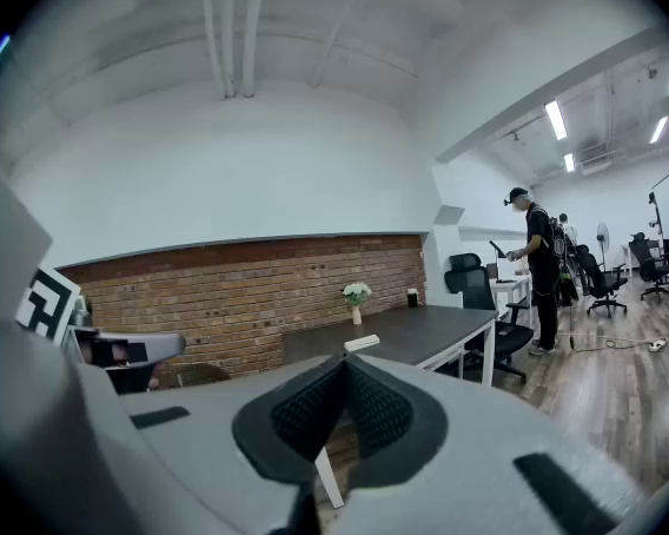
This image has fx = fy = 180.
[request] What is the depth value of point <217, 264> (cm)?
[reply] 112.5 centimetres
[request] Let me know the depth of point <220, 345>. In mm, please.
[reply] 1071 millimetres
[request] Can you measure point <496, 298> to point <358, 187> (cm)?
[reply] 233.3 centimetres
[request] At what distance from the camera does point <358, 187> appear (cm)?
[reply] 138.3 centimetres
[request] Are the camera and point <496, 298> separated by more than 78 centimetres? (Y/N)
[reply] Y
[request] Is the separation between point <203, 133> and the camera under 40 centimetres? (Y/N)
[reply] N
